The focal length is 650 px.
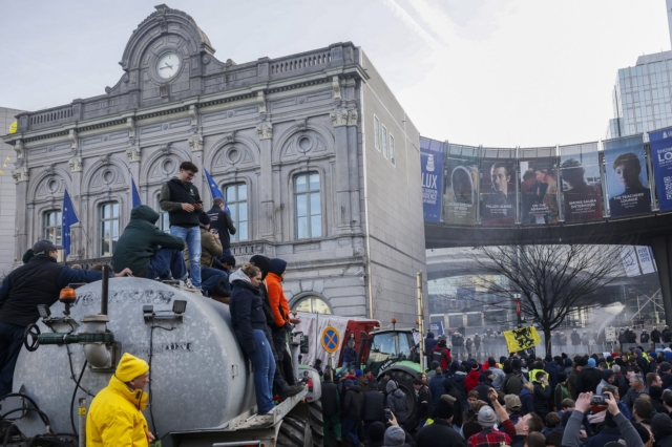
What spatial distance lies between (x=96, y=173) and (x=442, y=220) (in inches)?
955

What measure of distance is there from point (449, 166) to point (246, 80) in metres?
20.5

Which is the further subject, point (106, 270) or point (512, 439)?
point (512, 439)

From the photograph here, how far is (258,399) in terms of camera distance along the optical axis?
227 inches

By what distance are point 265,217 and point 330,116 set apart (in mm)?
5643

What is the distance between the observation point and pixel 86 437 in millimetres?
4266

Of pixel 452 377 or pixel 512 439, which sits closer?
pixel 512 439

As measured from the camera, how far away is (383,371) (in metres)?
17.3

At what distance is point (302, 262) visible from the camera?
29.8 metres

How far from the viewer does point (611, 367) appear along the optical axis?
13883 mm

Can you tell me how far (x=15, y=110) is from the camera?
62.9 metres

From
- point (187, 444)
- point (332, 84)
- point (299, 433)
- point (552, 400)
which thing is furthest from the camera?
point (332, 84)

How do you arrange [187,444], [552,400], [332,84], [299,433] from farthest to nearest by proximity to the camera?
1. [332,84]
2. [552,400]
3. [299,433]
4. [187,444]

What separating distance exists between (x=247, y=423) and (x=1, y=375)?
7.70 feet

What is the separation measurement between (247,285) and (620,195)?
45.0 meters

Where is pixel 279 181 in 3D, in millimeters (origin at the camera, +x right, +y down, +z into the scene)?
(-2683, -2031, 31047)

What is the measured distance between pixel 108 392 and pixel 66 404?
3.73 ft

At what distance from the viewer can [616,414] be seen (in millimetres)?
4773

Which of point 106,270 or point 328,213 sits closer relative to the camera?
point 106,270

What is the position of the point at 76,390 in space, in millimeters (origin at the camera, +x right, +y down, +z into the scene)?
(-2010, 1295, 5027)

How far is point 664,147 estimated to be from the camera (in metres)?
43.3

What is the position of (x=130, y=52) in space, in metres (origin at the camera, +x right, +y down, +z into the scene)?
(-11.14, -9.26, 35.28)

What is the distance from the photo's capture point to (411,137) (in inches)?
1682
